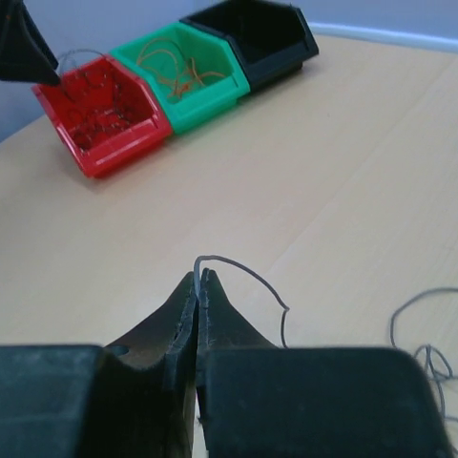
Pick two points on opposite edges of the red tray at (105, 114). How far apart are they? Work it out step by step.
True span ~ 12.1 cm
Edge pixels: (60, 137), (147, 86)
Span in the image = sqrt((147 - 60)**2 + (137 - 86)**2) = 101 px
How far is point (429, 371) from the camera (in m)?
0.25
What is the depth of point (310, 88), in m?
0.52
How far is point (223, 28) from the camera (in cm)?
60.9
